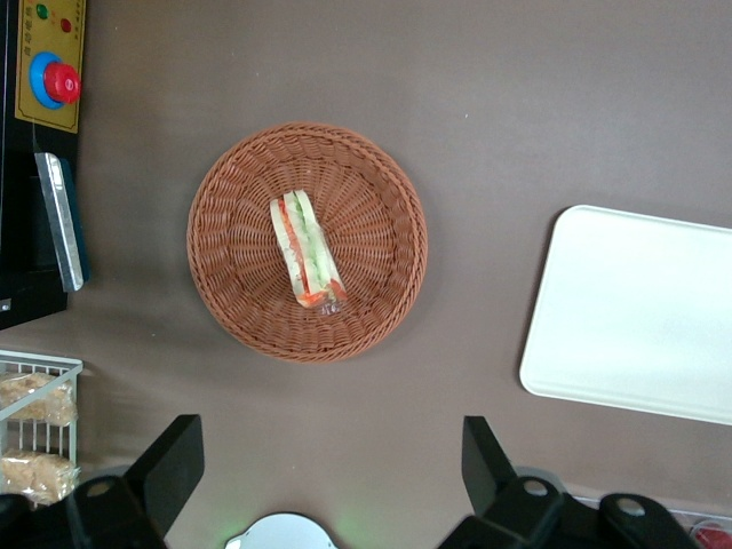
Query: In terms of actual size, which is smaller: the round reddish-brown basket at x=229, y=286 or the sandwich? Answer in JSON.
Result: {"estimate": "sandwich"}
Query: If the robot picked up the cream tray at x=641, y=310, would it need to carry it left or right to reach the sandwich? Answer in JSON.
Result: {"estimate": "left"}
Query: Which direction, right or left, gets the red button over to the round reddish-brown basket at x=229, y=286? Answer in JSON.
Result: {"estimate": "right"}
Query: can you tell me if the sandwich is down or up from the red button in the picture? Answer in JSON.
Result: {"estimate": "down"}
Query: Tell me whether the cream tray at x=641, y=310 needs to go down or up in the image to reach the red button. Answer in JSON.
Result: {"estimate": "up"}
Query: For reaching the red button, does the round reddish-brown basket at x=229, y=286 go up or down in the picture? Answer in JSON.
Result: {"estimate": "up"}
